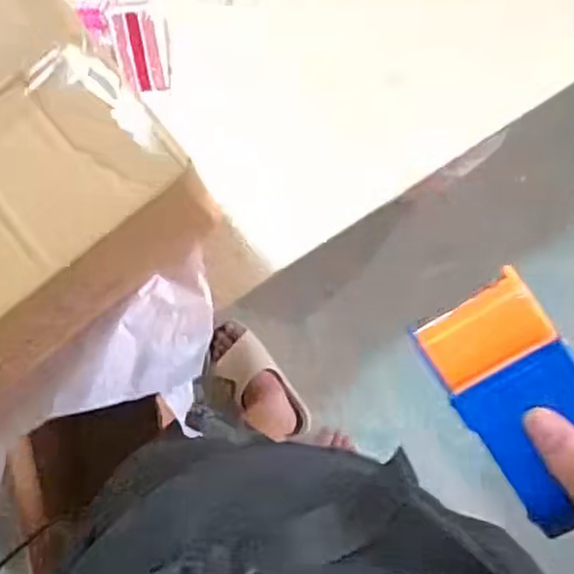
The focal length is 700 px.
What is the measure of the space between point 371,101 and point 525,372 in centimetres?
59.3

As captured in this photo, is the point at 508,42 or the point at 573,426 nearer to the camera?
the point at 573,426

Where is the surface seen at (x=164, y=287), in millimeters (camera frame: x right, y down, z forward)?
(-131, 1, 734)

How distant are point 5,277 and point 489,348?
29.9 centimetres

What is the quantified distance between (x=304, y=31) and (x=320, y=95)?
0.262 ft

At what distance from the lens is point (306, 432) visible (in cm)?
140.6

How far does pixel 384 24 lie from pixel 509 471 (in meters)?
0.63

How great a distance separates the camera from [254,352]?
139.5 cm

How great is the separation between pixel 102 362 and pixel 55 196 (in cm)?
28.8

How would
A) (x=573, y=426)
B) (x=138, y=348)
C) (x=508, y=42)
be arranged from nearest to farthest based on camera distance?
(x=573, y=426) < (x=138, y=348) < (x=508, y=42)

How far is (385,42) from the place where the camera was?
0.85 m

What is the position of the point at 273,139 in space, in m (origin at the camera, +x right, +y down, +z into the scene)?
(-0.020, -0.189, 0.897)

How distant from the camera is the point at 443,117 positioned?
86.4cm

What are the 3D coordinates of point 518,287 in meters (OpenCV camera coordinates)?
(0.110, 0.000, 0.348)

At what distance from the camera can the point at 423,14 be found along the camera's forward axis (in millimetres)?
830

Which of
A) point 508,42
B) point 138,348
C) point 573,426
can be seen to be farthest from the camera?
point 508,42

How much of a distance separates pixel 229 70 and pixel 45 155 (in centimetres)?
46.0

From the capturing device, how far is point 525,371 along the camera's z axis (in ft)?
1.16

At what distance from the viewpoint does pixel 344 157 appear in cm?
90.7

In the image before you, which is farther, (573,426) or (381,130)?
(381,130)

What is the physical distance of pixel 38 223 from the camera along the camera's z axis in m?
0.44

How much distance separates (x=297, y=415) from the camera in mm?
1409
